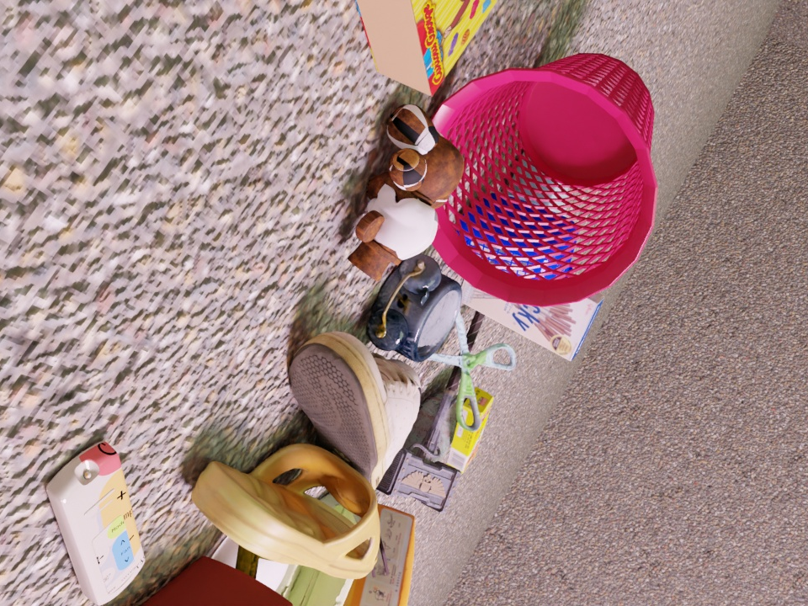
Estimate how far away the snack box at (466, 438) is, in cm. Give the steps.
Edges: (483, 390), (455, 469)
Real size ≈ 11.5 cm
Size in pixels = √((483 − 455)² + (469 − 390)²) = 84 px
Focal length ≈ 770 px
Depth = focal length × real size / size in pixels = 770 × 11.5 / 84 = 105.4 cm
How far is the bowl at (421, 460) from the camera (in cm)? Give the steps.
Edges: (448, 393), (404, 494)
Real size ≈ 14.4 cm
Size in pixels = √((448 − 404)² + (494 − 393)²) = 110 px
Depth = focal length × real size / size in pixels = 770 × 14.4 / 110 = 100.8 cm
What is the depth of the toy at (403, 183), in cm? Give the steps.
Edges: (422, 110), (370, 277)
Real size ≈ 12.3 cm
Size in pixels = √((422 − 370)² + (277 − 110)²) = 175 px
Depth = focal length × real size / size in pixels = 770 × 12.3 / 175 = 54.1 cm
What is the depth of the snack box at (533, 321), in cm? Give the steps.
Edges: (465, 303), (596, 314)
Real size ≈ 14.7 cm
Size in pixels = √((596 − 465)² + (314 − 303)²) = 131 px
Depth = focal length × real size / size in pixels = 770 × 14.7 / 131 = 86.4 cm
